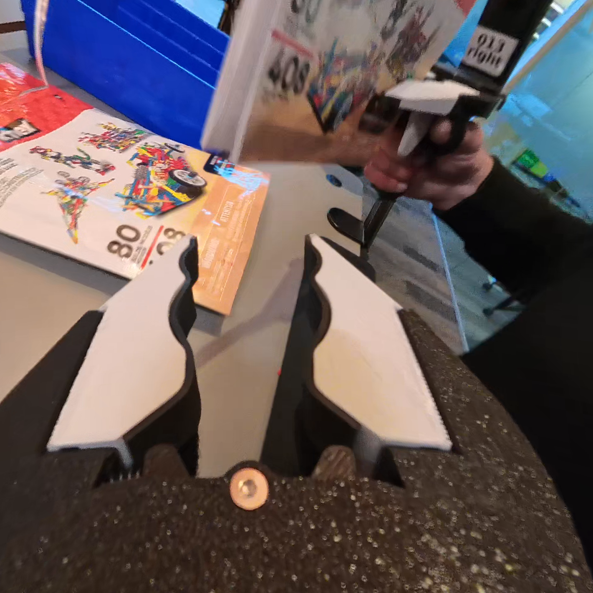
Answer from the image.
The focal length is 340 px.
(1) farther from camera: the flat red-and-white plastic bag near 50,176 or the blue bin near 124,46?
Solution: the blue bin
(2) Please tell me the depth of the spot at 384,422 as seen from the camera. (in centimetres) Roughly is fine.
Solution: 7cm
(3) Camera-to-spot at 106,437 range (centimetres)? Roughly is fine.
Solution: 6cm
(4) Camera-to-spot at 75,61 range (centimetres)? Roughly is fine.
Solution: 37cm
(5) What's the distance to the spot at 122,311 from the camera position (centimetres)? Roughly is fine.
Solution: 9cm
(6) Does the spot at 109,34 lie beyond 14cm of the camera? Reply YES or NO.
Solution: YES
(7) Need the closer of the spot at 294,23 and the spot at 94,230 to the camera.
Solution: the spot at 294,23
